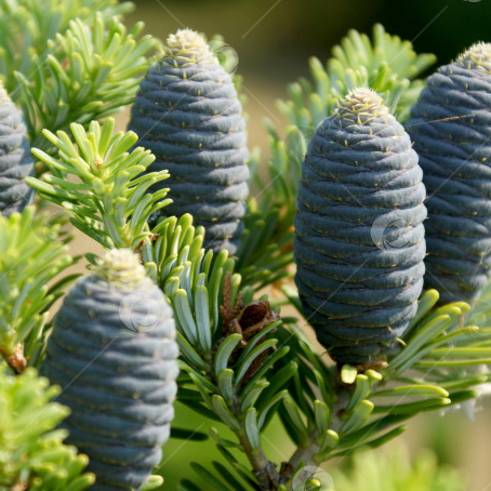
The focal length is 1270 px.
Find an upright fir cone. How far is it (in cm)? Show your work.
Location: (359, 231)
Edge pixels: (357, 363), (361, 89)
Size in the image = sqrt((361 - 357)^2 + (363 - 89)^2) = 274 px
Actual size ≈ 6.0 cm
Distance = focal length * actual size / size in the image = 1270 * 6.0 / 274 = 27.8 cm
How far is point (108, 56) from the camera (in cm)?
31.9
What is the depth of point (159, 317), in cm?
23.4
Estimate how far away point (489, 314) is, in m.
0.311
